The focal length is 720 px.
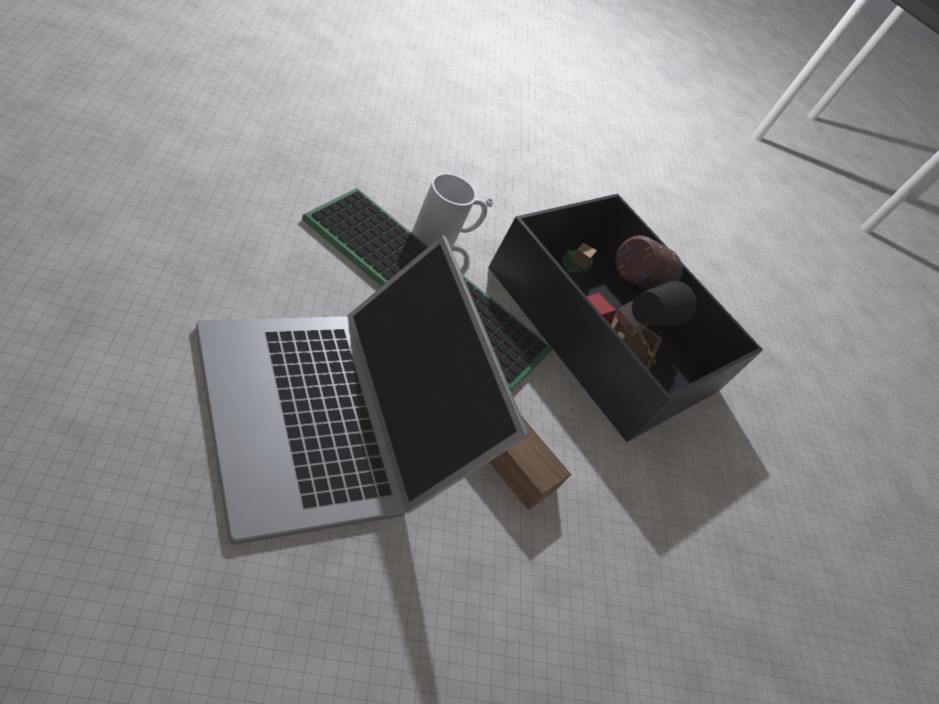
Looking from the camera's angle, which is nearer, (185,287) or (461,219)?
(185,287)

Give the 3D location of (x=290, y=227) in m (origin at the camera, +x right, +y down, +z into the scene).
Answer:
(-0.282, -0.196, 1.130)

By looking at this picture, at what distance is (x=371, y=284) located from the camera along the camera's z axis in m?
1.118

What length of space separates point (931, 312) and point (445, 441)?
4.689ft

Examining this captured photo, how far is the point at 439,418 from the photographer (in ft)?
2.921

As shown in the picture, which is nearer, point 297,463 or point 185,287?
point 297,463

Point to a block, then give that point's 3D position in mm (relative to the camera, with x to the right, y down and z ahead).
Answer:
(629, 320), at (260, -51, 1167)

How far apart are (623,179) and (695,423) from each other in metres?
0.642

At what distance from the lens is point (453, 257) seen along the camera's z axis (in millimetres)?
952

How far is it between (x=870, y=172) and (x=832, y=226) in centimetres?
46.0

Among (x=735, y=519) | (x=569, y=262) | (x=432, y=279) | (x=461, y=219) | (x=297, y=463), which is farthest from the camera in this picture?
(x=569, y=262)

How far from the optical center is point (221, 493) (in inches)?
32.56

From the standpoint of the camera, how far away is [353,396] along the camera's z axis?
3.154 feet

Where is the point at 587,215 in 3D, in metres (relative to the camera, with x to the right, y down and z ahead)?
(0.212, -0.246, 1.294)

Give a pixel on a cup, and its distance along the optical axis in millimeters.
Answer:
[665, 305], 1091 millimeters

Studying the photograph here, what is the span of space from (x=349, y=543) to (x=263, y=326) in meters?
0.324

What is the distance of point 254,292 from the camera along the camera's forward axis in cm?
102.6

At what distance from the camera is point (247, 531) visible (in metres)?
0.801

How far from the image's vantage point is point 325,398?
37.17 inches
